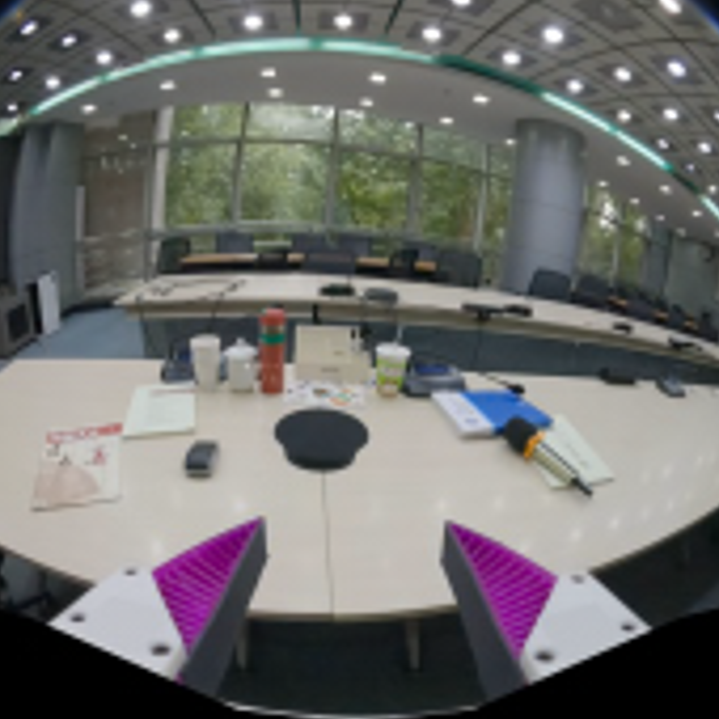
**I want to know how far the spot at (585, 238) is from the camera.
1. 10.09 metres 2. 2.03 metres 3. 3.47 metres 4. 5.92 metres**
4

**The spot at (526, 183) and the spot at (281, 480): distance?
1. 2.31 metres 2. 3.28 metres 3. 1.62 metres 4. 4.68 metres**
4

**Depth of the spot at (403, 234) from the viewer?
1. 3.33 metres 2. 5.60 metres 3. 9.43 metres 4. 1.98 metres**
2

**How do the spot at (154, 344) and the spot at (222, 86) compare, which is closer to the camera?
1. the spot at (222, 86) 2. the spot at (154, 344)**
2

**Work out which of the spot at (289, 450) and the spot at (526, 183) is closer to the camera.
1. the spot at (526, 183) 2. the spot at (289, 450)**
2

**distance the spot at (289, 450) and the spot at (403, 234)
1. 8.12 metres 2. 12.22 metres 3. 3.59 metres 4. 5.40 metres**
4

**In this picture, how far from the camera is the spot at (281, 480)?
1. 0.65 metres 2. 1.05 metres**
1

